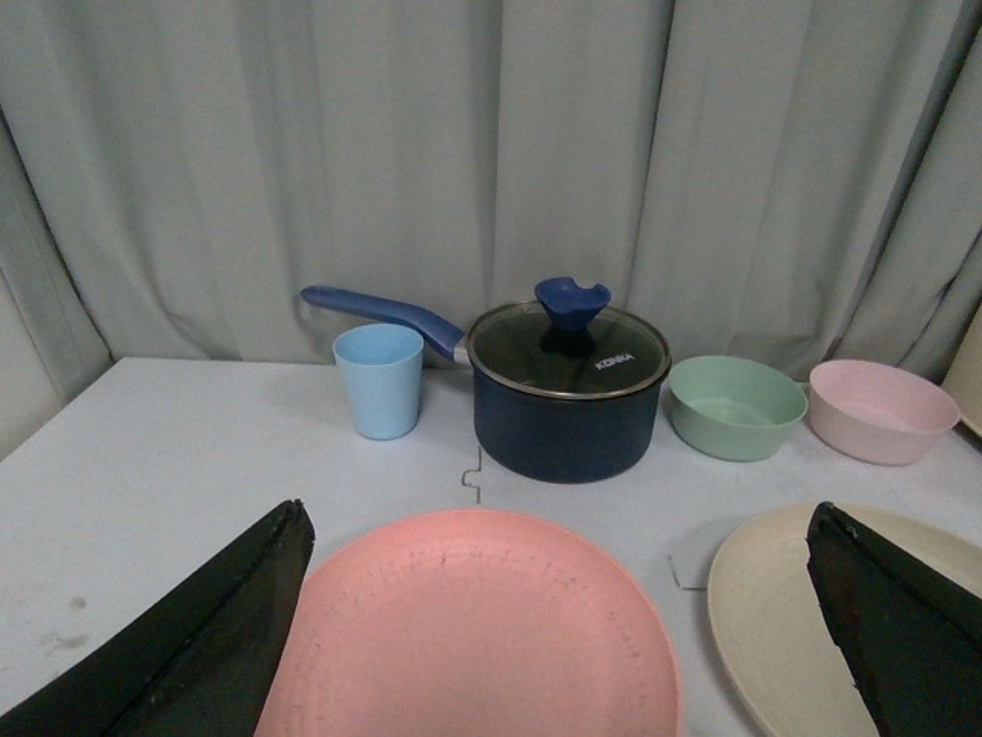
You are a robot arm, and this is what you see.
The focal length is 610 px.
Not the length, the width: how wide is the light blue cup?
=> About 6 cm, judging by the image.
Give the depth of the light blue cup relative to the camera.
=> About 51 cm.
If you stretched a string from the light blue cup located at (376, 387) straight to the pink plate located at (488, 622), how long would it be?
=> It comes to 22 cm.
